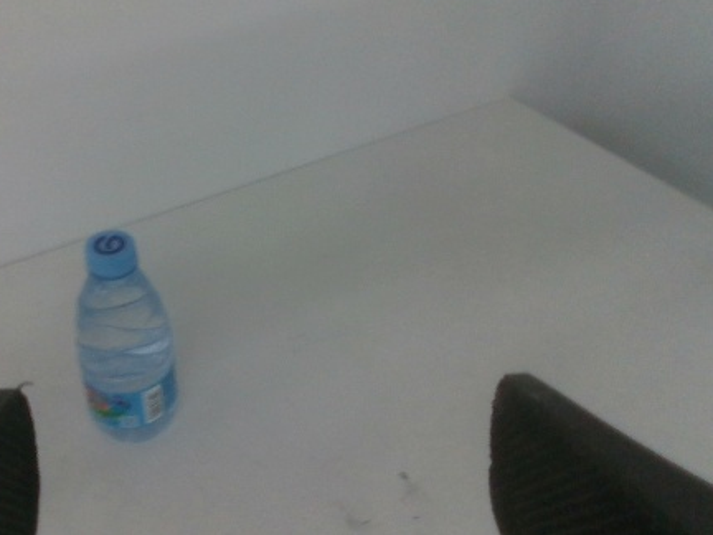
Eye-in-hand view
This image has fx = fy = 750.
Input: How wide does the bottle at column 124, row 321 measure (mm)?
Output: Best guess: 59 millimeters.
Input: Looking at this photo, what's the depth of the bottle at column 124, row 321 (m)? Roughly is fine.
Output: Roughly 0.47 meters.
